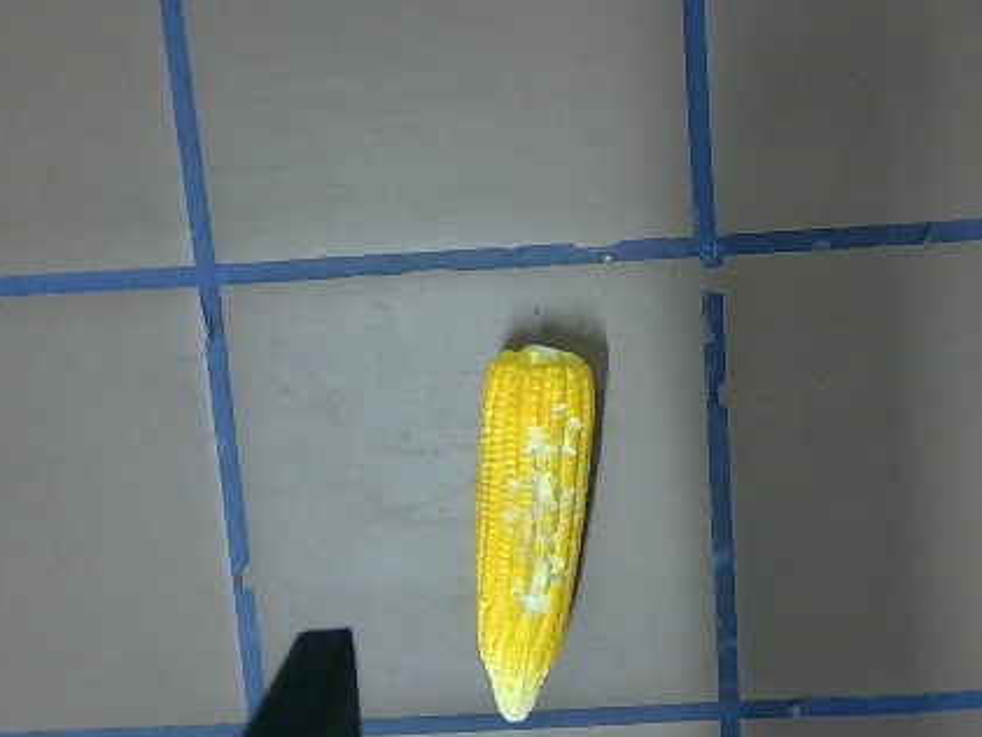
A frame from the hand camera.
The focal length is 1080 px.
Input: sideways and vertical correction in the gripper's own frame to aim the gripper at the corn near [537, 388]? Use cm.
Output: left by 3.8, down by 3.2
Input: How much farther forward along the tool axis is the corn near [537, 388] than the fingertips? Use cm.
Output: 31.9
